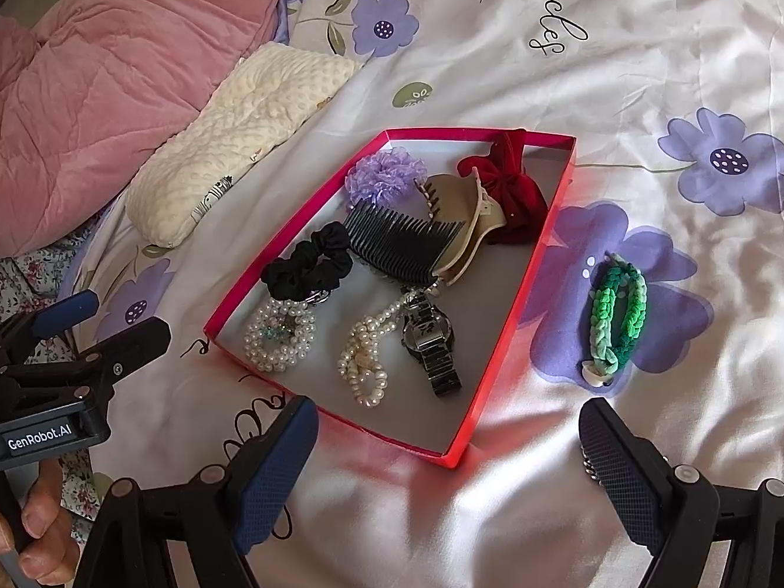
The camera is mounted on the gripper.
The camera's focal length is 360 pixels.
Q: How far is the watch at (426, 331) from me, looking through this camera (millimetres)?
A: Roughly 208 millimetres.
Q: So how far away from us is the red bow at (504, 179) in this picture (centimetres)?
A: Roughly 27.5 centimetres.
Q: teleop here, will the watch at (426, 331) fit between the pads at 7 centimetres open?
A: Yes.
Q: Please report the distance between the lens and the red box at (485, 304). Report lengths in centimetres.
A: Roughly 22.6 centimetres.
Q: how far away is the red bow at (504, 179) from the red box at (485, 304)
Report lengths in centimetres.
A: Roughly 11.2 centimetres.
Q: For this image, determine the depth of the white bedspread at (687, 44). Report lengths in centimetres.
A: Roughly 28.4 centimetres.
